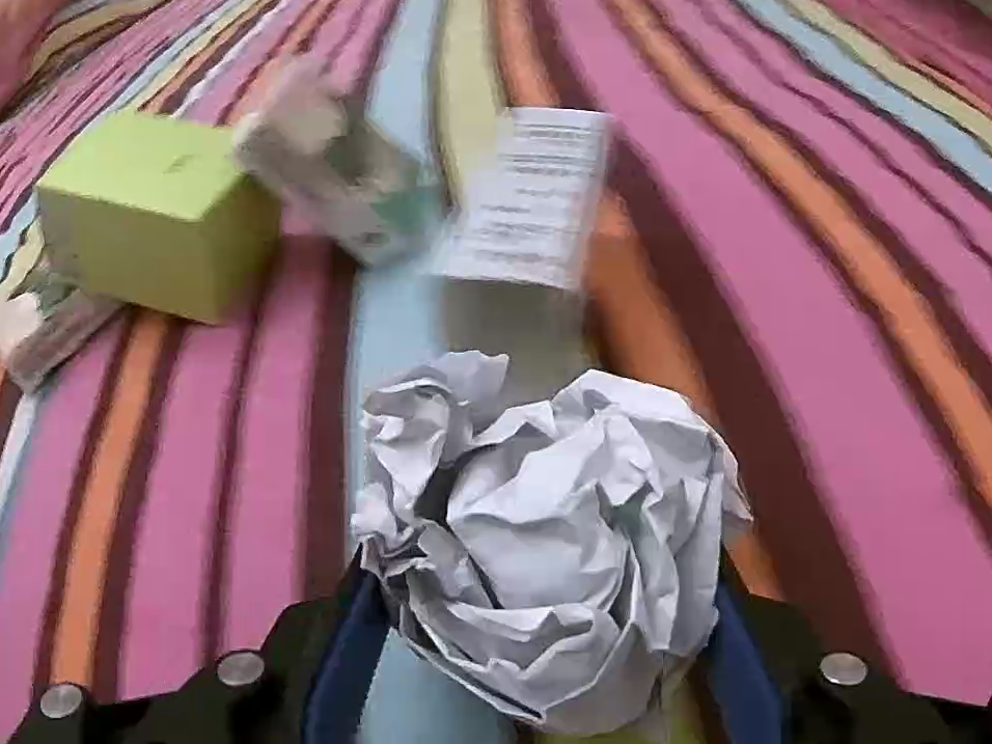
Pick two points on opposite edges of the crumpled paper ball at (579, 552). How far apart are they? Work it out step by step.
Physical span ≈ 6.0 cm
Edges: (352, 518), (716, 573)
Span in the image = √((716 − 352)² + (573 − 518)²) = 368 px
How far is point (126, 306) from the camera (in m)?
0.222
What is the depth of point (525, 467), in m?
0.094
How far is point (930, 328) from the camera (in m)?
0.173
